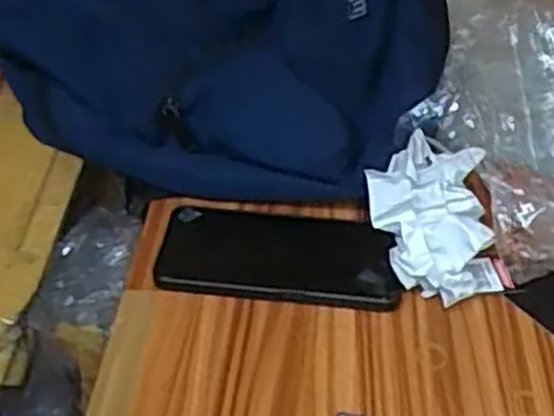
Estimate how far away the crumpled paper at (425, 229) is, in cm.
57.6
